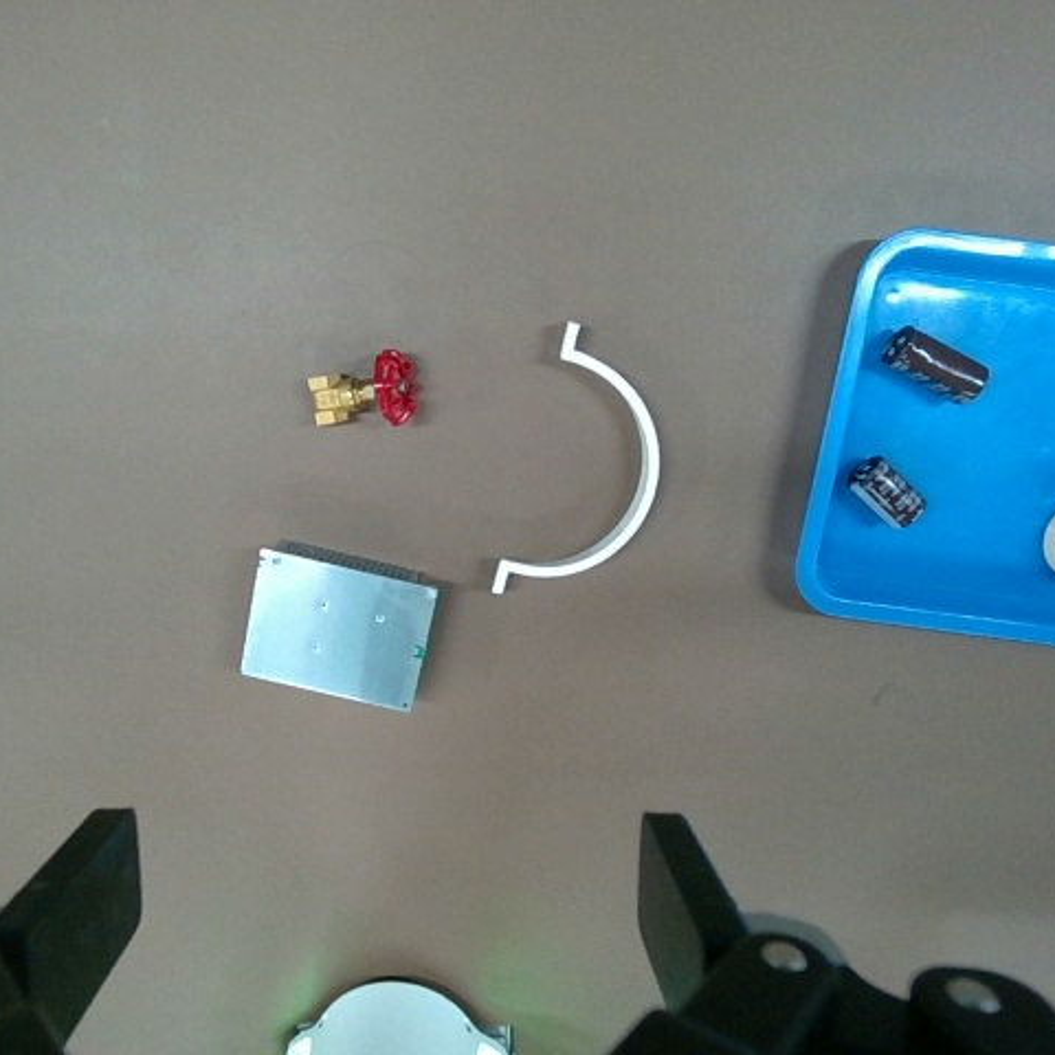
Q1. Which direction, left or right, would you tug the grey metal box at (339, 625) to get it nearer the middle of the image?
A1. right

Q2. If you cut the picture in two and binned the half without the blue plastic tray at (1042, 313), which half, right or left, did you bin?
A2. left

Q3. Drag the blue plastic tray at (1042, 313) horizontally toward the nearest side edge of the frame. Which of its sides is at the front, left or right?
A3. right

